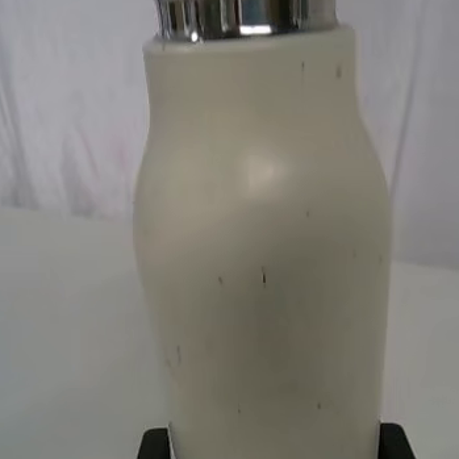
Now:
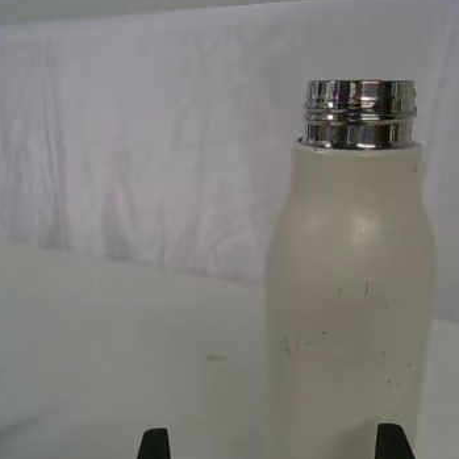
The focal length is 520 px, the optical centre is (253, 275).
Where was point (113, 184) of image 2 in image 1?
[70, 130]
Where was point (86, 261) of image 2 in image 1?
[49, 217]
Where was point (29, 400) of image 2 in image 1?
out of view
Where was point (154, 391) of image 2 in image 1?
[93, 371]
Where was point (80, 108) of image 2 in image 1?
[24, 44]
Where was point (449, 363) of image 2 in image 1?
[440, 322]
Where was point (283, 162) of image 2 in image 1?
hidden
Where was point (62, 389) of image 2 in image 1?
out of view
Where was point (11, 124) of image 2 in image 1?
out of view
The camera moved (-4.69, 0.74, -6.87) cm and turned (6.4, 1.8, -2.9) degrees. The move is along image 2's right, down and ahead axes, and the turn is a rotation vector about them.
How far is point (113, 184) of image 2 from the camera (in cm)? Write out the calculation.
Same point in image 1: (70, 130)
Lens distortion: small
Corrected for the turn = (70, 130) rotated by (-6.4, -1.8, 2.9) degrees = (62, 180)
Disparity in x = 62 - 113 = -51 px
Pixels from centre = 62 - 253 = -191 px
Depth = (focal length * move right - pixels from centre * move ahead) / disparity = (520 * (-4.69) - (-191) * (-6.87)) / (-51) = (-2438.8 - 1312.17) / (-51) = -3750.97 / (-51) = 73.5 cm
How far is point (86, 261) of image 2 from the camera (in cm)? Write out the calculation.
Same point in image 1: (49, 217)
Lens distortion: small
Corrected for the turn = (49, 217) rotated by (-6.4, -1.8, 2.9) degrees = (33, 264)
Disparity in x = 33 - 86 = -53 px
Pixels from centre = 33 - 253 = -220 px
Depth = (focal length * move right - pixels from centre * move ahead) / disparity = (520 * (-4.69) - (-220) * (-6.87)) / (-53) = (-2438.8 - 1511.4) / (-53) = -3950.2 / (-53) = 74.5 cm
